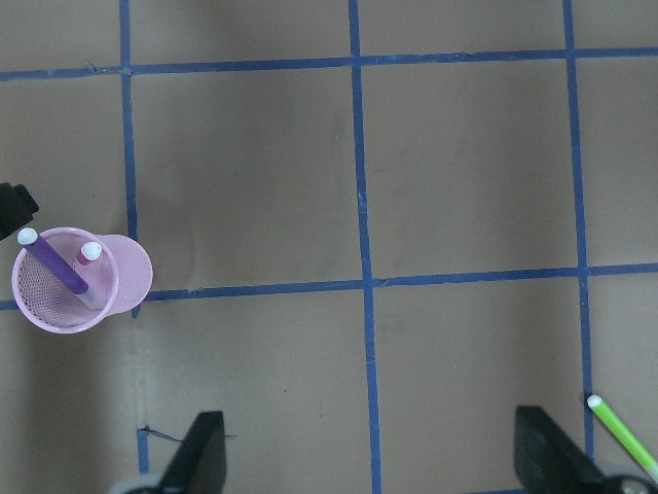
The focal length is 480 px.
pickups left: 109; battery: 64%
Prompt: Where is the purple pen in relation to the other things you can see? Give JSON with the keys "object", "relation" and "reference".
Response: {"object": "purple pen", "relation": "in", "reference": "pink mesh cup"}

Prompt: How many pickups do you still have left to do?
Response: 109 pickups left

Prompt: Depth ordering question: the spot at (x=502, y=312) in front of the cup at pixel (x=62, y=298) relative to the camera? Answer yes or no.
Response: No

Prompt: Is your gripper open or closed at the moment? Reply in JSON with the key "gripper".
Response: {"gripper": "open"}

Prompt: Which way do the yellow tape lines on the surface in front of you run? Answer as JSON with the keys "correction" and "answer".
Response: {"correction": "the tape lines are blue, not yellow", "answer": "they cross each other to form a grid"}

